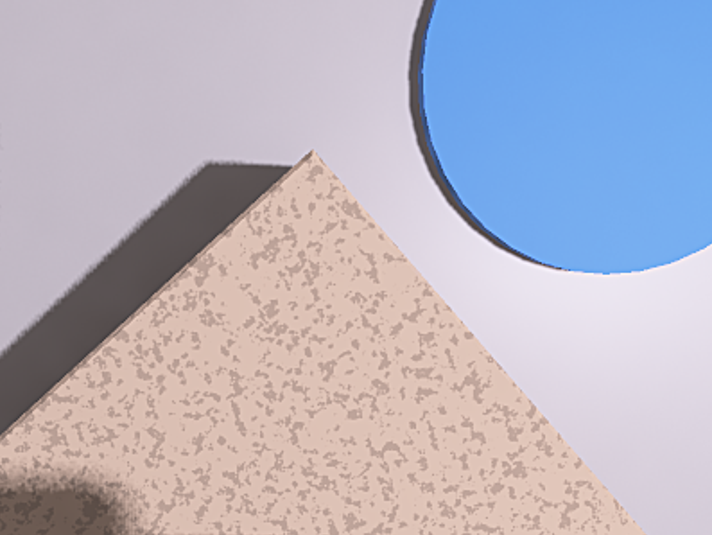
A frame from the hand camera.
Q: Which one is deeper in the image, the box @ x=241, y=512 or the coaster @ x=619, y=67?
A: coaster
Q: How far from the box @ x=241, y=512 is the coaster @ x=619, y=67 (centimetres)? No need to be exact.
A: 12
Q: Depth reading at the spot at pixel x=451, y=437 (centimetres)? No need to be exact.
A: 11
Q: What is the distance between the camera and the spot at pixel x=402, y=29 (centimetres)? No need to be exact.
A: 14
